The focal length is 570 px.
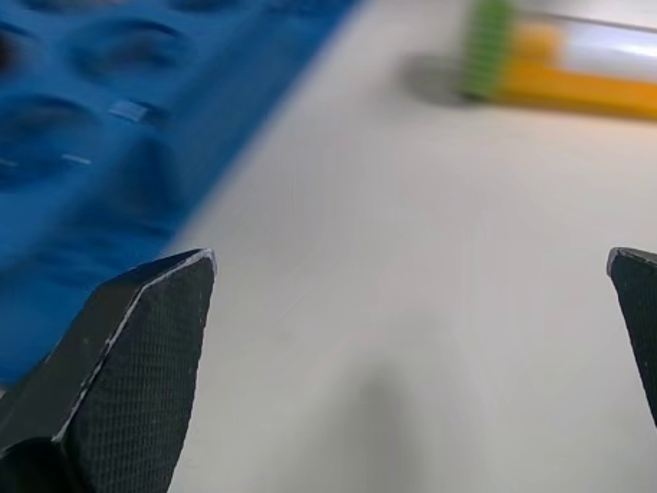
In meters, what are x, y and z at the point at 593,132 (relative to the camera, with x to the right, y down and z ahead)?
(0.091, -0.039, 0.190)

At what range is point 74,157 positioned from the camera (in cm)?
12.7

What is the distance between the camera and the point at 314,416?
130 mm

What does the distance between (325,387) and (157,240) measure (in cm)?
6.2

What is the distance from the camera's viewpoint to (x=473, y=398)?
133 mm

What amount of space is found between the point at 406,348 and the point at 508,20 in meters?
0.118

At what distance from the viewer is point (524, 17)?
189mm

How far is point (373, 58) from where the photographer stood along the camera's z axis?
212mm

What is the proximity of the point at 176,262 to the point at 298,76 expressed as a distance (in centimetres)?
13.1

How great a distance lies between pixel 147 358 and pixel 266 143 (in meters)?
0.121

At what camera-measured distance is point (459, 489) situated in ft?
0.397

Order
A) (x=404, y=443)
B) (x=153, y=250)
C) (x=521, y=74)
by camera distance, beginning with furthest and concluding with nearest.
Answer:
(x=521, y=74)
(x=153, y=250)
(x=404, y=443)

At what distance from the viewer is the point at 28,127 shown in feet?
0.443

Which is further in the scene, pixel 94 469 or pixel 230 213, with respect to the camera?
pixel 230 213

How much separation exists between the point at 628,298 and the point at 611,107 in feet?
0.427

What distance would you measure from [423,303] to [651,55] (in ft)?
0.405

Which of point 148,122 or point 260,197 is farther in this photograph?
point 260,197

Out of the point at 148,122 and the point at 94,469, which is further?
the point at 148,122

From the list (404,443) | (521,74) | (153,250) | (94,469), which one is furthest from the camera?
(521,74)

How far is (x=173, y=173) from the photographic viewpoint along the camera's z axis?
150mm

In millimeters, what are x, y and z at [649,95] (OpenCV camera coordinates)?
(114, -54, 193)

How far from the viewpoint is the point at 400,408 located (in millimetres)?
132

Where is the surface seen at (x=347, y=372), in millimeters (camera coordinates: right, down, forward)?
(5, 30, 137)
